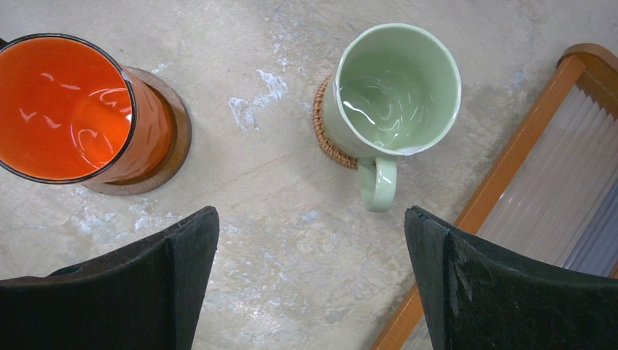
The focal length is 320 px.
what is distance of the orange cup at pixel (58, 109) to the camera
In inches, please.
9.0 inches.

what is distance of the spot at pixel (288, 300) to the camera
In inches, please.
11.5 inches.

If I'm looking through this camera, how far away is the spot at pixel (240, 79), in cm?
28.8 centimetres.

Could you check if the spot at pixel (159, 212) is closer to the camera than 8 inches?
No.

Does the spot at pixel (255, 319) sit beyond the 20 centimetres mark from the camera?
Yes.

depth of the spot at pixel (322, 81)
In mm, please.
298 millimetres.

